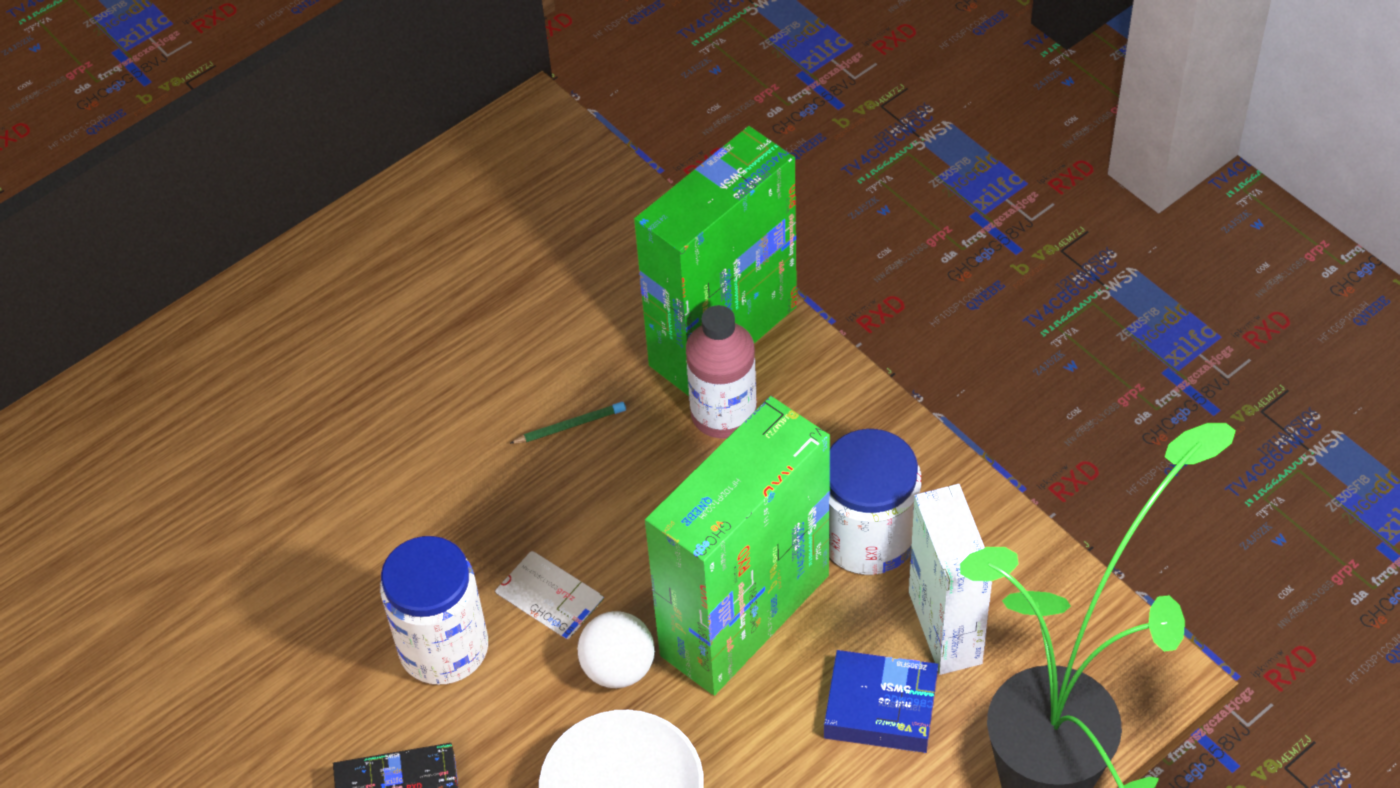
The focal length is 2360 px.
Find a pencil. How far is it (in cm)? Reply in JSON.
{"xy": [571, 423], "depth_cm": 223.1}
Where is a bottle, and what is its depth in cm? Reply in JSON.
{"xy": [720, 373], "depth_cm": 214.1}
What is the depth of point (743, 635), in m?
2.040
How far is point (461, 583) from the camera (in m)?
1.990
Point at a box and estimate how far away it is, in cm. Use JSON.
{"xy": [740, 544], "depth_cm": 192.3}
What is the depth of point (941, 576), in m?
1.957
